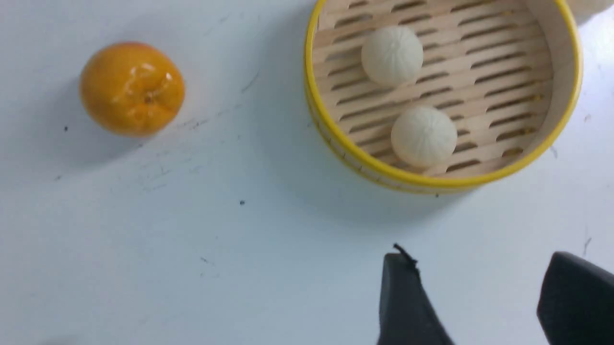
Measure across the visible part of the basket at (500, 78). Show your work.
Real size ≈ 21.0 cm
Edge pixels: (306, 96), (578, 96)
Apparent size = 578 − 306 = 272 px
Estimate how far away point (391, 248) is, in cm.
38.9
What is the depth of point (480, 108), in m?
0.367
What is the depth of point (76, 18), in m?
0.421
